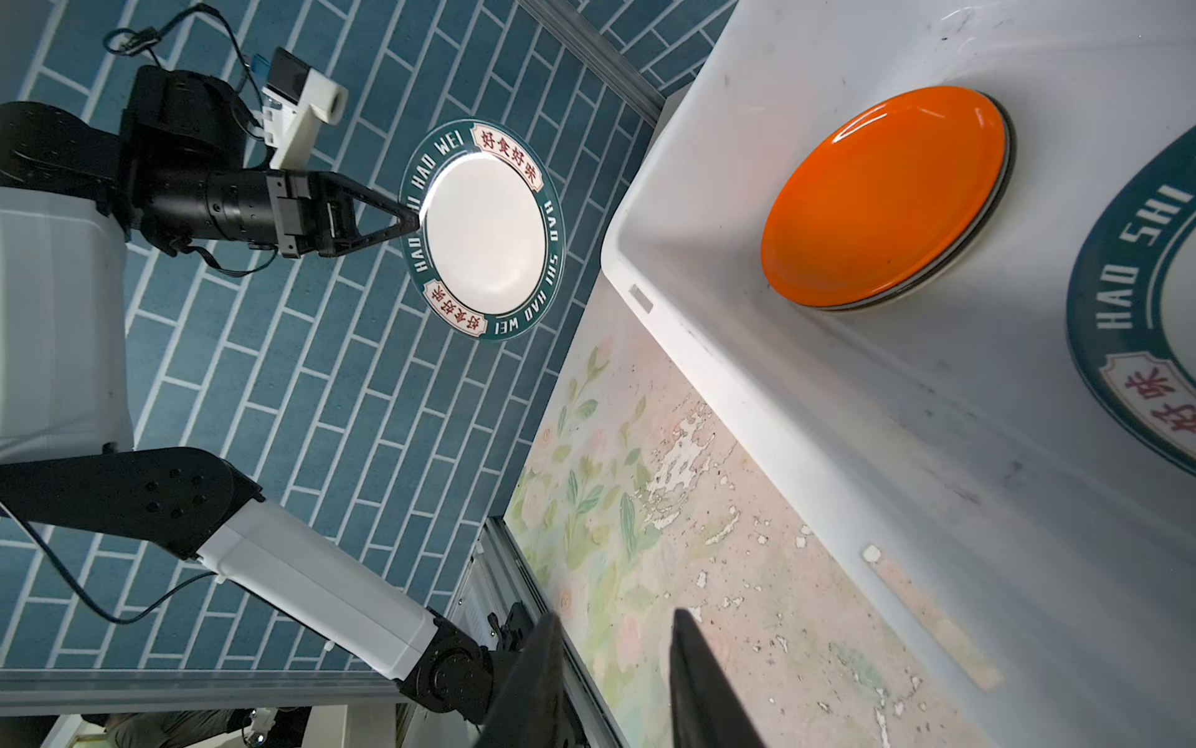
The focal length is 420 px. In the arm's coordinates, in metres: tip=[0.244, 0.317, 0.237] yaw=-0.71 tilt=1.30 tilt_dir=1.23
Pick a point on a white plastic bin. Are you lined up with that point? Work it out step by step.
White plastic bin: pixel (915, 414)
Spot straight below the gripper: (962, 680)
Gap right in the image ≈ 0.034 m (measured in the arm's xy plane; from this camera angle, the point appears left of the landing spot)
Gap up in the image ≈ 0.124 m
Image right, in the arm's axes = (cos(yaw), sin(yaw)) = (cos(-0.71), sin(-0.71)) = (0.758, -0.652)
Image up, in the arm's axes = (-sin(yaw), cos(yaw)) = (0.652, 0.758)
Move = gap right × image right + gap up × image up = 0.034 × (0.758, -0.652) + 0.124 × (0.652, 0.758) = (0.107, 0.072) m
Goal = tip + move = (0.244, 0.317) + (0.107, 0.072) = (0.351, 0.389) m
Length of the move = √(0.107² + 0.072²) = 0.129 m
Lined up (within 0.02 m)? 0.129 ≥ 0.02, so no
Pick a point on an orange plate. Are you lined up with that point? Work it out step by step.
Orange plate: pixel (891, 191)
Spot straight below the gripper: (962, 680)
Gap right in the image ≈ 0.084 m (measured in the arm's xy plane; from this camera angle, the point appears left of the landing spot)
Gap up in the image ≈ 0.255 m
Image right, in the arm's axes = (cos(yaw), sin(yaw)) = (cos(-0.71), sin(-0.71)) = (0.758, -0.652)
Image up, in the arm's axes = (-sin(yaw), cos(yaw)) = (0.652, 0.758)
Move = gap right × image right + gap up × image up = 0.084 × (0.758, -0.652) + 0.255 × (0.652, 0.758) = (0.230, 0.139) m
Goal = tip + move = (0.244, 0.317) + (0.230, 0.139) = (0.474, 0.456) m
Length of the move = √(0.230² + 0.139²) = 0.269 m
Lined up (within 0.02 m)? 0.269 ≥ 0.02, so no
